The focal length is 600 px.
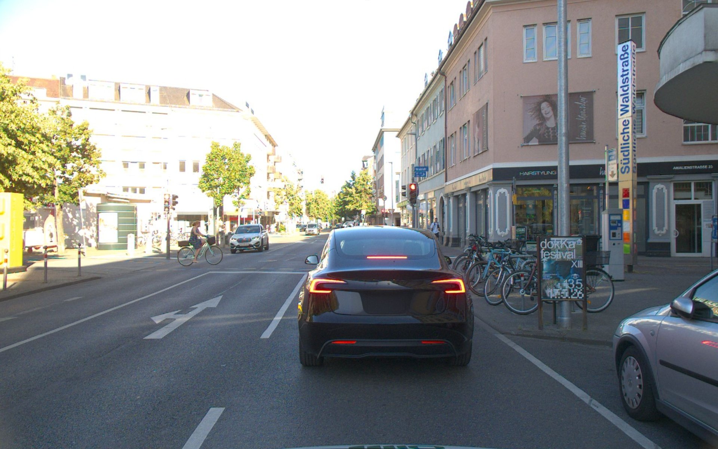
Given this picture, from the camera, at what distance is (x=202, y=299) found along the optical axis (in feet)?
40.7

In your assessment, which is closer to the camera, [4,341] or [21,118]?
[4,341]

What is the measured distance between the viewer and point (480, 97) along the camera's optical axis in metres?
30.1

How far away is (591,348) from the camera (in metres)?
7.49

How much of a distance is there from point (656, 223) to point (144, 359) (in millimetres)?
23586

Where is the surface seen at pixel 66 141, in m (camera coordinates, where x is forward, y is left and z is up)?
(32.99, 16.29, 4.14)

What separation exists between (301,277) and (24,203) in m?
10.0

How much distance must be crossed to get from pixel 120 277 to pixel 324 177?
45950mm

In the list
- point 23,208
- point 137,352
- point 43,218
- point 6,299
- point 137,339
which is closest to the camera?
point 137,352

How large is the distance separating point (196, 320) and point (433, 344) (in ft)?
16.3

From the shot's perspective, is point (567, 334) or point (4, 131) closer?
point (567, 334)

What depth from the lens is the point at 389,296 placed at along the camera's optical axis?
5749mm

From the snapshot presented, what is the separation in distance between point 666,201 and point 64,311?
2296 centimetres

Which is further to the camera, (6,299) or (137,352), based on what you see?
(6,299)

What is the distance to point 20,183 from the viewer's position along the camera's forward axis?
21.0 metres

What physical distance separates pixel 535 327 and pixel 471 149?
963 inches

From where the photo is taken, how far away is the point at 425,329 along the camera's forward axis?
5574 mm

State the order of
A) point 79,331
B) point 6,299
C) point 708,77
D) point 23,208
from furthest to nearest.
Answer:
1. point 23,208
2. point 6,299
3. point 708,77
4. point 79,331

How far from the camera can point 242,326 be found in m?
8.99

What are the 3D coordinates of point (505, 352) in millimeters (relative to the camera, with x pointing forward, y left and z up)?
(7176, -1667, -1486)

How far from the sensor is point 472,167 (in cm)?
3199

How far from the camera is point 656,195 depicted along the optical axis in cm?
2523

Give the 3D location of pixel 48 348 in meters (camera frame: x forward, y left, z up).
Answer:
(7.79, 4.08, -1.57)
